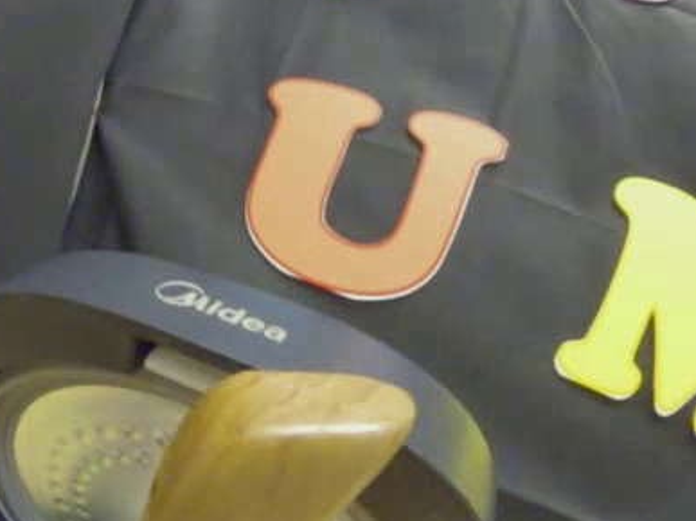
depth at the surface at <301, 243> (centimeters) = 73
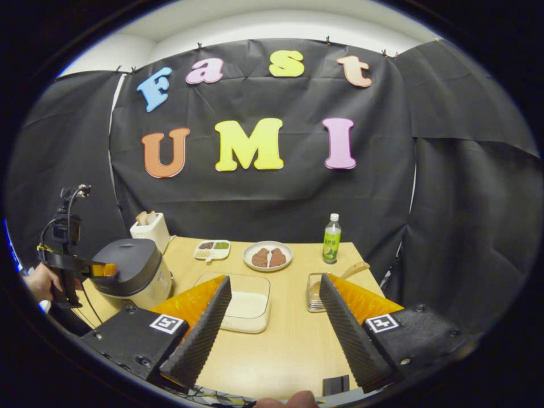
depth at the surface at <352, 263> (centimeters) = 64
